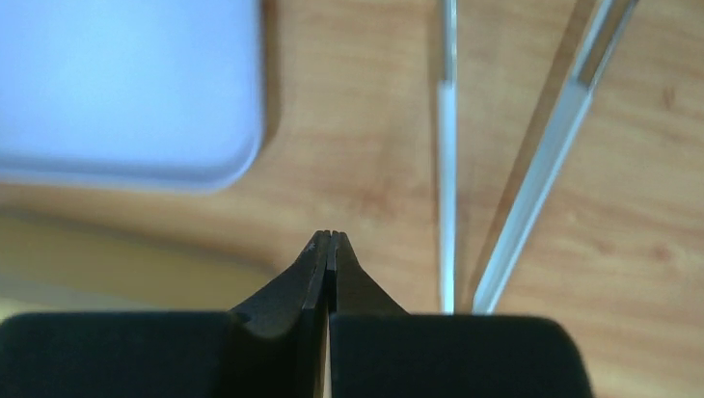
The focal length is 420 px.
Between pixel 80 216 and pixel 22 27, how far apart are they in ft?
0.320

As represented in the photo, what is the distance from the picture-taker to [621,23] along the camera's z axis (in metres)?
0.163

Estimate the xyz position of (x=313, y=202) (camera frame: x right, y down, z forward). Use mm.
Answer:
(-19, 2, 211)

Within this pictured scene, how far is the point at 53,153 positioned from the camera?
0.205 metres

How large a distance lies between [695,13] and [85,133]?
27.0cm

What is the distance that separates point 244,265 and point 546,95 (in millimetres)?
174

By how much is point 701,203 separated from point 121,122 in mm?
280

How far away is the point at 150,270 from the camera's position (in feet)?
0.686

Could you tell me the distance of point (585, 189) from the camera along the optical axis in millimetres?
198

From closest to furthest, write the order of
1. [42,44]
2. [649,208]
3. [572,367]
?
1. [572,367]
2. [42,44]
3. [649,208]

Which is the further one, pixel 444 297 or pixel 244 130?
pixel 444 297

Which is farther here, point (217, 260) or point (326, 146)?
point (217, 260)

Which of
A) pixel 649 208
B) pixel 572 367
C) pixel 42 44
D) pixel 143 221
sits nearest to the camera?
pixel 572 367

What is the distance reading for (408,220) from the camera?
0.698 ft

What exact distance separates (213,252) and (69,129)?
0.093m

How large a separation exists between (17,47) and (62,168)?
59 mm

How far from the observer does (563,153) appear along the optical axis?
190mm

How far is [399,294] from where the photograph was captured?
9.31 inches

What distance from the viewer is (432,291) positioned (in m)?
0.234

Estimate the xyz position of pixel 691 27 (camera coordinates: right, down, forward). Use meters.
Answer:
(0.135, -0.068, 0.162)

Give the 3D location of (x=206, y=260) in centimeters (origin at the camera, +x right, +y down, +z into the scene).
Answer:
(-7.9, 3.4, 22.7)

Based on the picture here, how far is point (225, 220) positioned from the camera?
220 millimetres

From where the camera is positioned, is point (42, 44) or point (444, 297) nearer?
point (42, 44)
